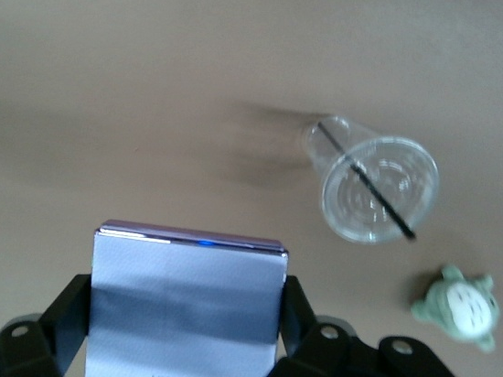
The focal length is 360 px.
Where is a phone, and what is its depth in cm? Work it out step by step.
Position in the image: (185, 301)
Endpoints: (91, 297), (279, 310)
Apparent size = √((279 − 91)² + (310 − 297)²) = 188 px
Physical size ≈ 7.1 cm
Depth = focal length × physical size / apparent size = 360 × 7.1 / 188 = 13.6 cm
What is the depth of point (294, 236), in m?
0.48
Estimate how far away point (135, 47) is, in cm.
39.0
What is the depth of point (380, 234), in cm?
31.2
